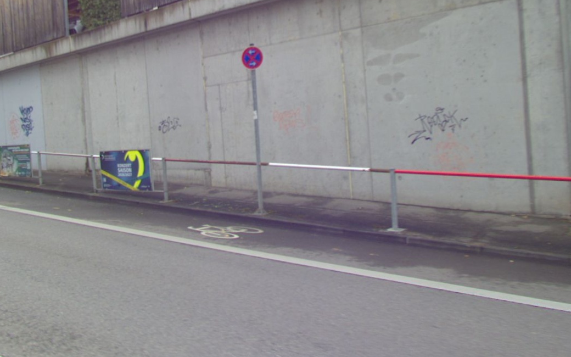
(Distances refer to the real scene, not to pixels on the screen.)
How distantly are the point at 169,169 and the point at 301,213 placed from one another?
5.06m

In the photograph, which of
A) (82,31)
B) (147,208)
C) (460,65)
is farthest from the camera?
(82,31)

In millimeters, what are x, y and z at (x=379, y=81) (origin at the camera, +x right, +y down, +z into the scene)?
(1699, -1740, 10143)

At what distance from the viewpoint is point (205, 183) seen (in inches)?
511

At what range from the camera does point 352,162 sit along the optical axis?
10644 millimetres

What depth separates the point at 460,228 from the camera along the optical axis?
8.58 m

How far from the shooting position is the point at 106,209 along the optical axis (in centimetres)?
1129

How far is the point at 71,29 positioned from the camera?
15806 millimetres

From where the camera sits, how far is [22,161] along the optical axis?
14.9 metres

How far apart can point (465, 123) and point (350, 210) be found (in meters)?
2.41

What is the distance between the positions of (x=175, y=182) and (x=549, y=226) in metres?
8.51

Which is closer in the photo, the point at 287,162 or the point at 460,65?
the point at 460,65

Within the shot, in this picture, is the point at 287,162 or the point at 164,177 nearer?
the point at 287,162

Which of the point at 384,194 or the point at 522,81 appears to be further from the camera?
the point at 384,194

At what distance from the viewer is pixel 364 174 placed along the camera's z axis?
10.5 metres

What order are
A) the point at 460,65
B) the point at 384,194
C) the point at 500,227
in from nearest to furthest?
the point at 500,227
the point at 460,65
the point at 384,194

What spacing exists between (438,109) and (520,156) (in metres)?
1.43

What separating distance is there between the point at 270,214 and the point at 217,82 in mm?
3945

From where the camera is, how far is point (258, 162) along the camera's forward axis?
32.5 feet

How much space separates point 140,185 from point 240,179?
2.22m

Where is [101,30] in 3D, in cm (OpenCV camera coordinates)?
(-499, -390, 1420)

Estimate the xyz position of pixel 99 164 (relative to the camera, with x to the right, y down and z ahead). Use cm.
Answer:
(-447, -32, 1273)

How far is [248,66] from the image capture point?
1180 cm
